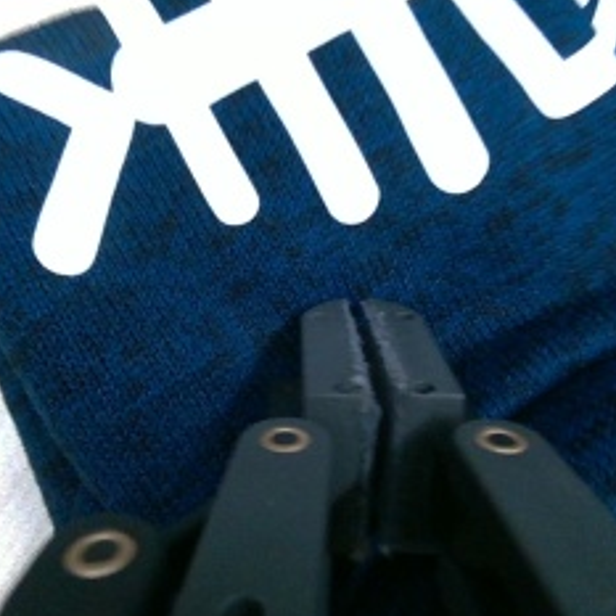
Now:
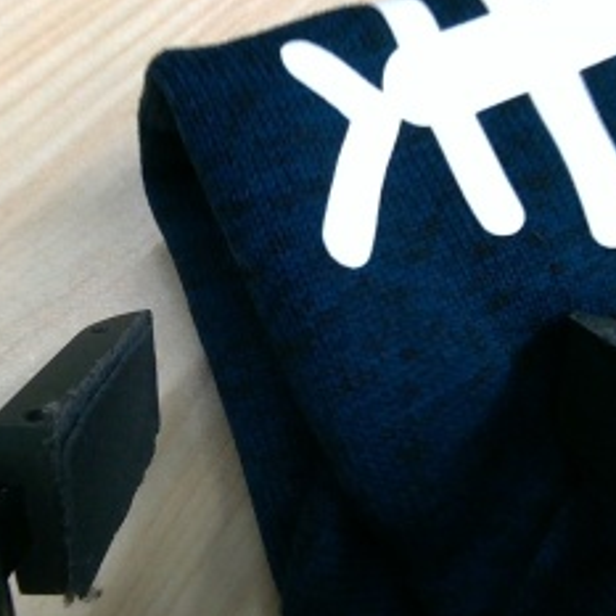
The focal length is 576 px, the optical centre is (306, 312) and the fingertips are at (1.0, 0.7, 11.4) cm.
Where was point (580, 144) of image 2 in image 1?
[310, 125]
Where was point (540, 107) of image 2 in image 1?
[268, 92]
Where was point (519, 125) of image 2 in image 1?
[250, 112]
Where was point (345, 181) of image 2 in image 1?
[61, 189]
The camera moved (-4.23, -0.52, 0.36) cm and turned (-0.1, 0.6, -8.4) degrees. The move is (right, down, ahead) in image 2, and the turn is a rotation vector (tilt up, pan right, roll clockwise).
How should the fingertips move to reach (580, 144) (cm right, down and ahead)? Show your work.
Same point in image 1: (310, 125)
Lens distortion: small
Corrected for the turn = (310, 125) rotated by (0.1, -0.6, 8.4) degrees = (331, 126)
Shift in x = 331 - 580 = -249 px
Pixels from centre = 331 - 306 = 25 px
Depth = (focal length × move right - pixels from centre × move ahead) / shift = (576 × (-4.23) - 25 × 0.36) / (-249) = (-2436.48 - 9) / (-249) = -2445.48 / (-249) = 9.8 cm
Right of the camera = (x - centre x) × depth / focal length = (580 - 306) × 9.8 / 576 = 4.7 cm
Down from the camera = (y - centre y) × depth / focal length = (144 - 312) × 9.8 / 576 = -2.9 cm
From the fingertips = (right, down, depth) - fingertips = (4.7, -2.9, 9.8) - (1.0, 0.7, 11.4) = (3.7, -3.6, -1.6) cm
Would closing now pinch that exact spot? no
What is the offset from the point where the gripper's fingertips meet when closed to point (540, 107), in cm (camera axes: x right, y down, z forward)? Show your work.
Same point in image 1: (268, 92)
Lens distortion: small
Corrected for the turn = (268, 92) rotated by (0.1, -0.6, 8.4) degrees = (295, 87)
Shift in x = 295 - 540 = -245 px
Pixels from centre = 295 - 306 = -11 px
Depth = (focal length × move right - pixels from centre × move ahead) / shift = (576 × (-4.23) - (-11) × 0.36) / (-245) = (-2436.48 - (-3.96)) / (-245) = -2432.52 / (-245) = 9.9 cm
Right of the camera = (x - centre x) × depth / focal length = (540 - 306) × 9.9 / 576 = 4.0 cm
Down from the camera = (y - centre y) × depth / focal length = (107 - 312) × 9.9 / 576 = -3.5 cm
From the fingertips = (right, down, depth) - fingertips = (4.0, -3.5, 9.9) - (1.0, 0.7, 11.4) = (3.0, -4.2, -1.5) cm
Would closing now pinch that exact spot? no
